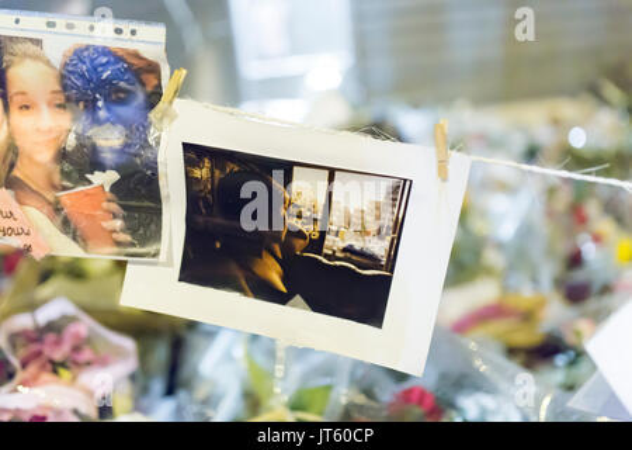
Camera distance of the photograph hanging on string at (304, 235)? No need to be exact. Don't use digits. -> Eighty-five centimetres.
Length of the wooden clothespin at (441, 148) (longest side)? No need to be exact. Don't use digits. -> Six centimetres.
Judging from the image, how far is the photograph hanging on string at (304, 235) from the wooden clothespin at (441, 148)? No need to be exact. Don't use digits. -> Sixteen centimetres.
how wide the photograph hanging on string at (304, 235) is? No need to be exact. Don't use digits. -> Twenty-eight centimetres.
